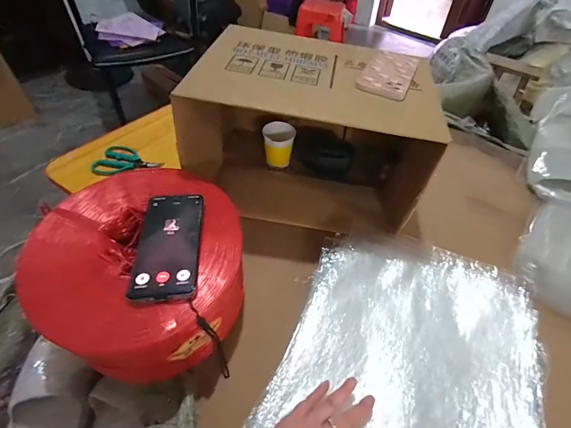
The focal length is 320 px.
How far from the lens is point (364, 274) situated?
0.525 m

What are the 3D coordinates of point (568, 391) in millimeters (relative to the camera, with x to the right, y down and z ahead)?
(422, 265, 438)

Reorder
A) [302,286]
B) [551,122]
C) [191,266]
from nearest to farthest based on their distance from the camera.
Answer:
[191,266], [302,286], [551,122]

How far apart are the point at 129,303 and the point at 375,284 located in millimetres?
353

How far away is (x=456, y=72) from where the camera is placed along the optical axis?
112.0cm

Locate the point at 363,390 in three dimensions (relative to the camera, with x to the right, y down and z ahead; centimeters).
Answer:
(10.6, 23.6, 41.8)

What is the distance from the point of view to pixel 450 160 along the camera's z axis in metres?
0.833

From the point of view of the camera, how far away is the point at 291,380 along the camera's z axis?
0.418 meters

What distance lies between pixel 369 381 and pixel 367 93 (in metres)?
0.426

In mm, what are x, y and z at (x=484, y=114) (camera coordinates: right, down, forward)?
(823, -411, 1242)

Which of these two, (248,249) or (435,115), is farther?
(248,249)

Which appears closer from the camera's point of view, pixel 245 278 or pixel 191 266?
pixel 191 266

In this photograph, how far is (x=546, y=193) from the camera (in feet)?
2.321

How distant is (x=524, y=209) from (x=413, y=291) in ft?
1.365

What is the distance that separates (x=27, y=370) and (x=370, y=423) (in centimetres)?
48.4

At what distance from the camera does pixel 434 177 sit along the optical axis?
0.790 metres

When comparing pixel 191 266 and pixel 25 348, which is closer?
pixel 191 266

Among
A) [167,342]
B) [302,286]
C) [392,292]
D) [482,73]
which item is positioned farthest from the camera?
[482,73]

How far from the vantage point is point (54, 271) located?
1.362 ft

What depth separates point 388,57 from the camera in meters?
0.589

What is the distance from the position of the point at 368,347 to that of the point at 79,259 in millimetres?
406

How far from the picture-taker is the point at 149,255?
0.418 metres

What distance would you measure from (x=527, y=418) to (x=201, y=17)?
263.3cm
